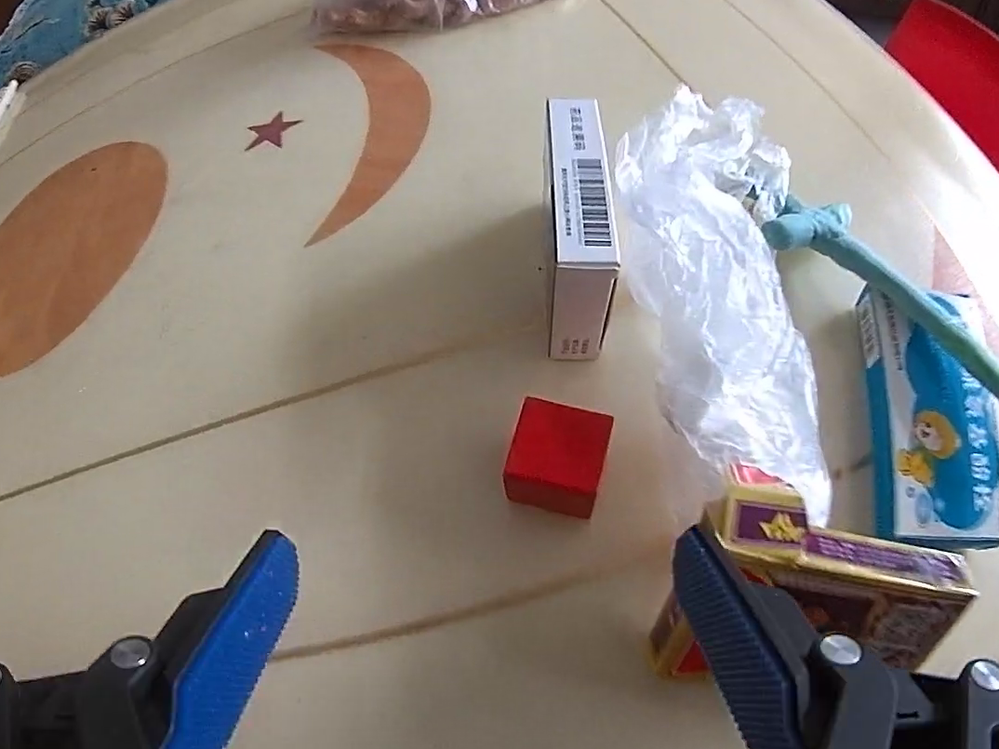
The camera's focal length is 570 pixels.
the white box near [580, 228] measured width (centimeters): 1.9
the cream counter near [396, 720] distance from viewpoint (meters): 0.170
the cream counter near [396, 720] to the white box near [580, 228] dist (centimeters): 17.4
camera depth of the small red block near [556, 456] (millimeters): 175
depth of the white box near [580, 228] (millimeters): 172
